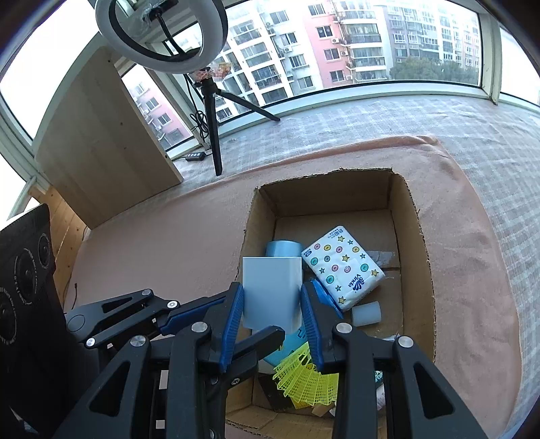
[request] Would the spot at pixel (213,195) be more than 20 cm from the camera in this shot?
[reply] yes
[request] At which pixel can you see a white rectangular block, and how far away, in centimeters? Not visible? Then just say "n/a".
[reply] (271,290), 11 cm
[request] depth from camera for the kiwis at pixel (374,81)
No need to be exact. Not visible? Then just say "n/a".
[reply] n/a
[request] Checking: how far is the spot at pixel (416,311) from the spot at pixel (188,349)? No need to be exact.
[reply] approximately 18 cm
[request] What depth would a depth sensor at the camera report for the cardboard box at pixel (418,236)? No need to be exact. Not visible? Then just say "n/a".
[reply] approximately 15 cm
